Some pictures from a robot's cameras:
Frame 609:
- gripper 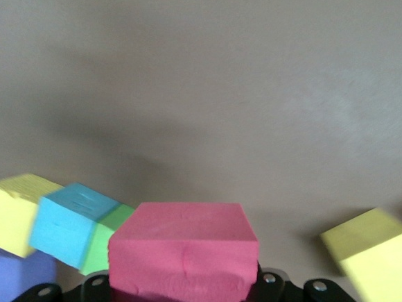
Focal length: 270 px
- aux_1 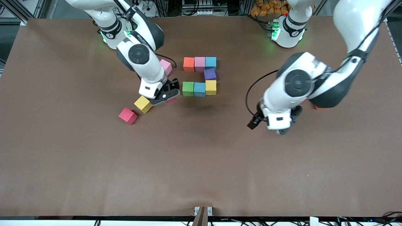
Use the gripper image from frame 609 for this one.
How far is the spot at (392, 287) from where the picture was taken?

0.230 meters

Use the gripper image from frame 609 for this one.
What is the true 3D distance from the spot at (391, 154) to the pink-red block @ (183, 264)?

0.269 meters

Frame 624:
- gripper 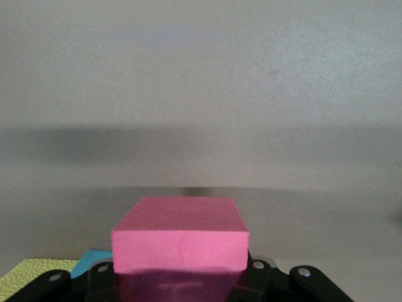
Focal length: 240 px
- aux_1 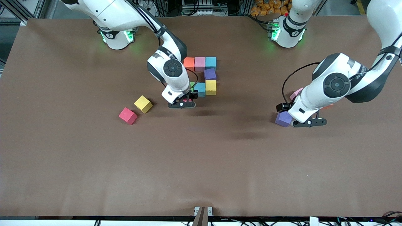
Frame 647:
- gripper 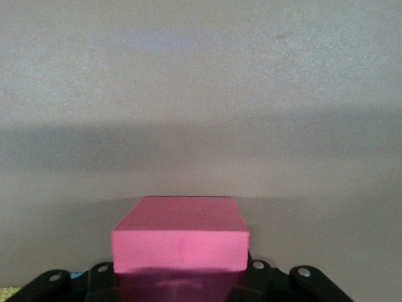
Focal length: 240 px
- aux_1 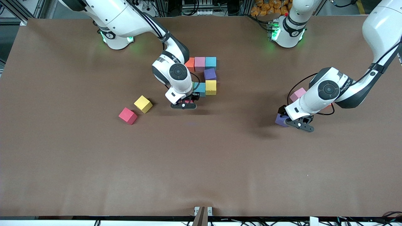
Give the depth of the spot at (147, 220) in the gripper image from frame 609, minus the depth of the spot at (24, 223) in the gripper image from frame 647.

-0.039 meters

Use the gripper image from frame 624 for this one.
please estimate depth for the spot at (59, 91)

0.195 meters

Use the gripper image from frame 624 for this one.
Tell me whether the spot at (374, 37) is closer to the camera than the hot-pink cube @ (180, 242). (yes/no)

No

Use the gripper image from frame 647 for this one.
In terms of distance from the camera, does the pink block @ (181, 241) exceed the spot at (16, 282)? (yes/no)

No

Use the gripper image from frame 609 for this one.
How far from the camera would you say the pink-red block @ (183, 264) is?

0.107 meters

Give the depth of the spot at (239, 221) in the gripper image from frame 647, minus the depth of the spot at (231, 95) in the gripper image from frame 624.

-0.069 meters

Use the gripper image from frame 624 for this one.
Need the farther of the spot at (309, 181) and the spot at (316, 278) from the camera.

The spot at (309, 181)

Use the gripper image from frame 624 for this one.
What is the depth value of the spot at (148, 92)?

0.192 meters

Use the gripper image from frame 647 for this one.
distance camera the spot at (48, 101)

0.153 meters

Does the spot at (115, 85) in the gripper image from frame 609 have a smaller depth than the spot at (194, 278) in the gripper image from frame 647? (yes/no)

No

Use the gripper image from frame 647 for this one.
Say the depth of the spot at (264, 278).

0.104 meters

